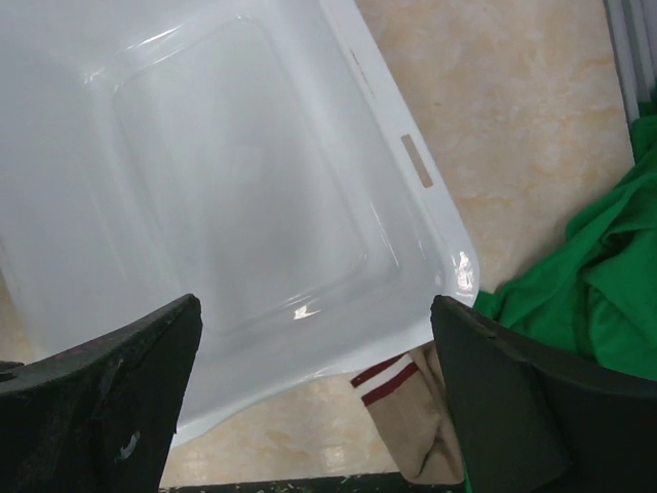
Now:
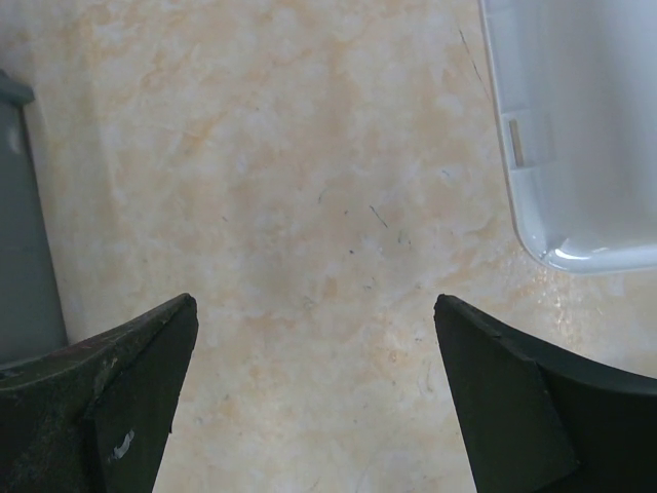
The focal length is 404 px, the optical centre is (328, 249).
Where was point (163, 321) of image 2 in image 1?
on the gripper
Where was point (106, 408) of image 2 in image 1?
on the gripper
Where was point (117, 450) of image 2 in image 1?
on the gripper
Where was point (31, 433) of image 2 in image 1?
on the gripper
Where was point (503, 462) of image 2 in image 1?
on the gripper
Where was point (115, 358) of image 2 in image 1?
on the gripper
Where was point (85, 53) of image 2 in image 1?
out of view
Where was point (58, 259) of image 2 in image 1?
out of view
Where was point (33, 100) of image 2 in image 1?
out of view
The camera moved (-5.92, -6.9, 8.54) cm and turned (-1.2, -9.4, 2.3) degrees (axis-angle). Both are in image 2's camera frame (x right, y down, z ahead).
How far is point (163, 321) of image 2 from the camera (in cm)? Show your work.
Match in image 1: it moves with the camera, so can't triangulate
Estimated depth ≈ 11.7 cm
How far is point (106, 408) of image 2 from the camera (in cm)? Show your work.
Match in image 1: it moves with the camera, so can't triangulate
Estimated depth ≈ 8.6 cm
